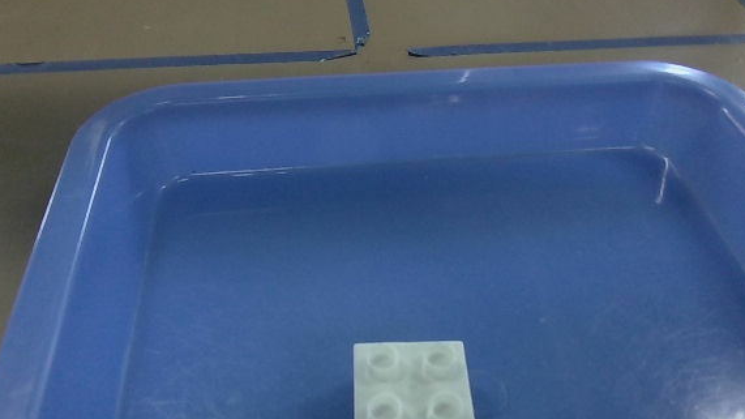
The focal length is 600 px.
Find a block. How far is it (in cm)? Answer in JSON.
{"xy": [412, 402], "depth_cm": 16.0}
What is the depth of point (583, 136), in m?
0.265
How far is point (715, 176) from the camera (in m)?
0.240
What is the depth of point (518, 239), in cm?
23.2
